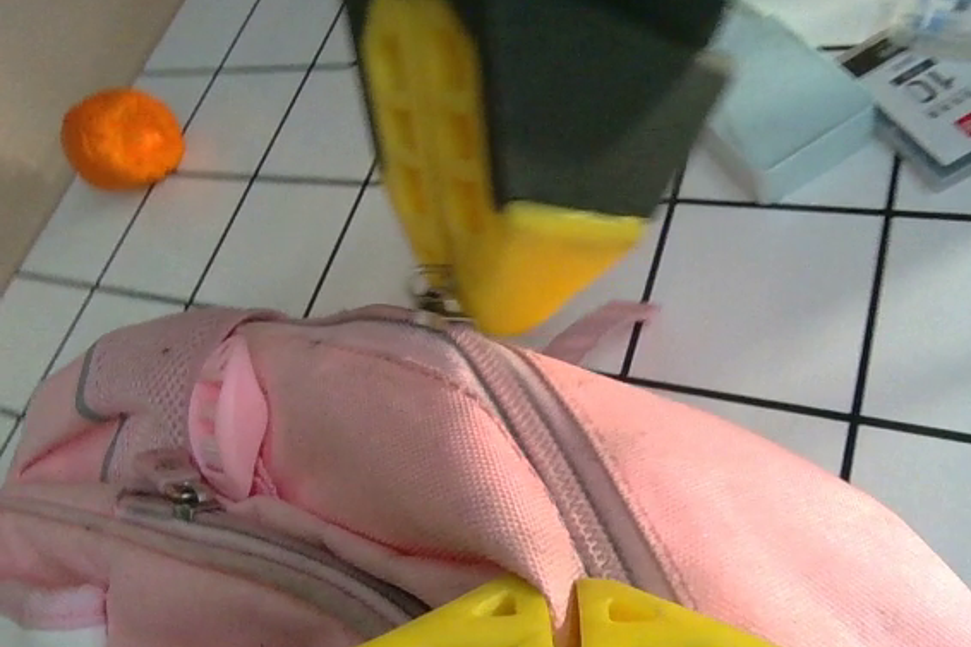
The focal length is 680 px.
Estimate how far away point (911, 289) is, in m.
0.288
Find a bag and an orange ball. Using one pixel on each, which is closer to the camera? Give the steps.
Bag: at (242, 493), depth ≈ 14.9 cm
Orange ball: at (120, 138), depth ≈ 46.4 cm
Comparison: 14.9 < 46.4
Closer: bag
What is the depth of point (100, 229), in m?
0.509
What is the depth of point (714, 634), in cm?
7.3
